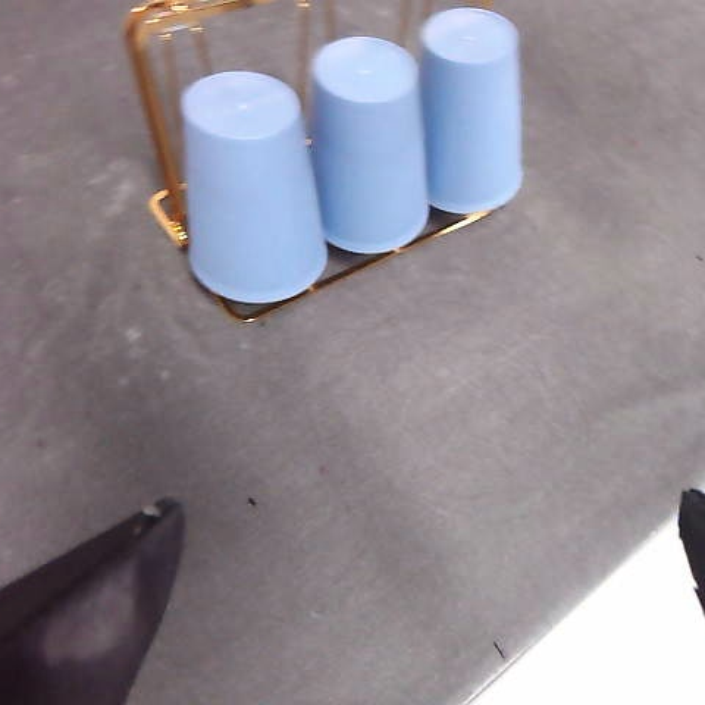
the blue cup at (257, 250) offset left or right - left 3.9 in
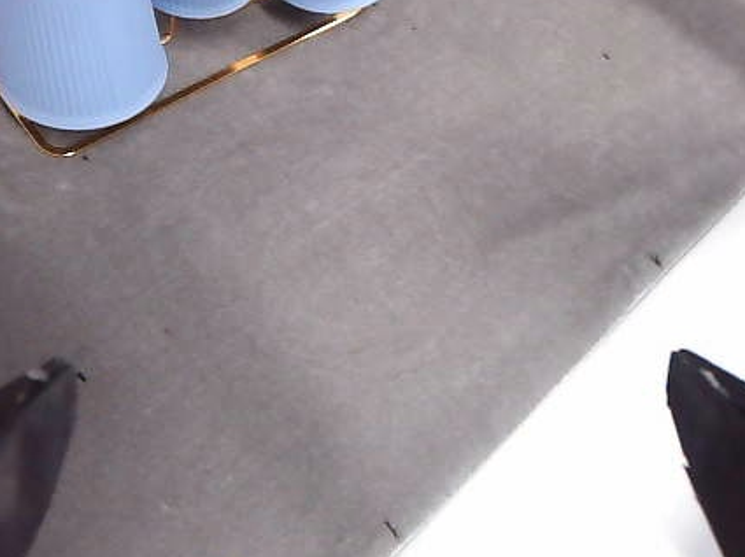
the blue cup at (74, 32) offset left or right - left 5.2 in
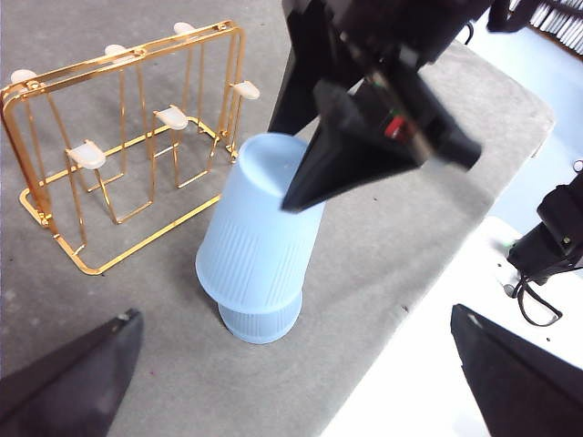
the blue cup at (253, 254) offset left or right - left 1.2 in
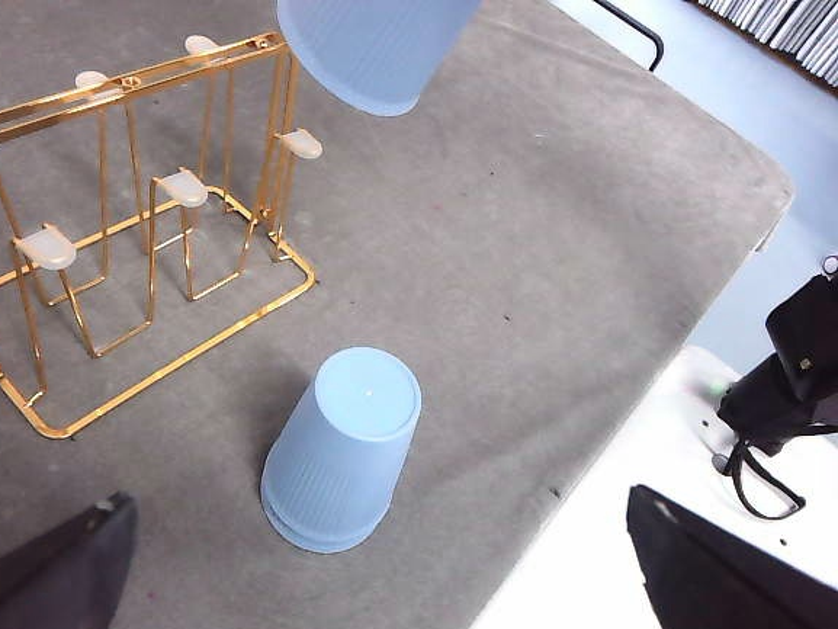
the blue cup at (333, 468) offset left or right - left 1.1 in
